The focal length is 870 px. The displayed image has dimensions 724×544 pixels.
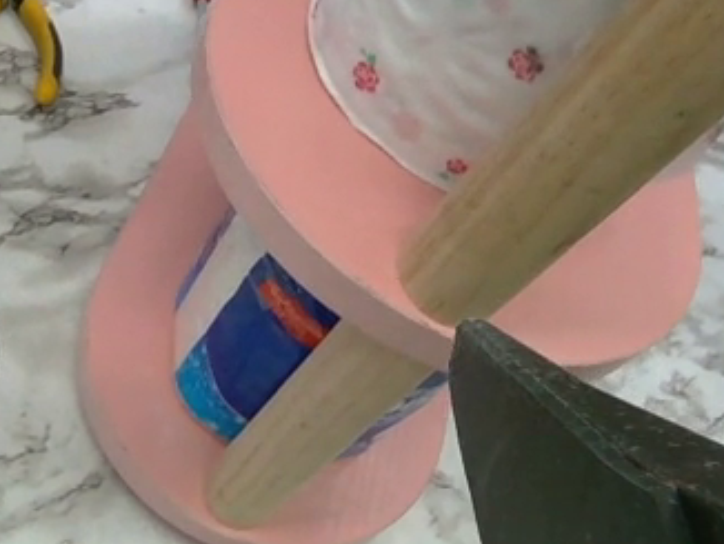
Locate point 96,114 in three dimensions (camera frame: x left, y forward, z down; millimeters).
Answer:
(148, 467, -88)

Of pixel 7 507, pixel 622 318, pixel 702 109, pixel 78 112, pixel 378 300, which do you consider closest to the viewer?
pixel 702 109

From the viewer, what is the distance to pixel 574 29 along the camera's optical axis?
0.695 ft

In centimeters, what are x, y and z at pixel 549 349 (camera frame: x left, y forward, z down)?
(-4.9, 24.2, 2.0)

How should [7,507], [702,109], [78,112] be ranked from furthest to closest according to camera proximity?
[78,112], [7,507], [702,109]

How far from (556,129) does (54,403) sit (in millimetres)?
268

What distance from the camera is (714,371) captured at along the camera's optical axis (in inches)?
23.29

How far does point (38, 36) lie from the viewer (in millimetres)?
464

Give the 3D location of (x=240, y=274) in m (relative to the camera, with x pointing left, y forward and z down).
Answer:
(0.044, 0.312, 0.001)

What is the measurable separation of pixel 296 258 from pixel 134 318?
16.8cm

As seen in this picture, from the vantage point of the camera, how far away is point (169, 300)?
1.262ft

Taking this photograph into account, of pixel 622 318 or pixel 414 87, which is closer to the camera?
pixel 414 87

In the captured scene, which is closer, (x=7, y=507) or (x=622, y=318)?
(x=622, y=318)

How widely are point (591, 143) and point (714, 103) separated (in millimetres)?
23

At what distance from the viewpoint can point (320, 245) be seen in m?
0.225

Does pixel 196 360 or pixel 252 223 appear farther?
pixel 196 360

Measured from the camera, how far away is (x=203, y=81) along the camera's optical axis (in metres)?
0.246

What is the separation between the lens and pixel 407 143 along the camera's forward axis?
250 mm

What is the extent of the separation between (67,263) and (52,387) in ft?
0.219

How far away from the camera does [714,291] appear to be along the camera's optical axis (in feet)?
2.104

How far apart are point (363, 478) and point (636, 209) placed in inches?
6.73

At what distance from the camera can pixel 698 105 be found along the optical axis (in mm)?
170

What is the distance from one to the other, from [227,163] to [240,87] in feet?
0.080
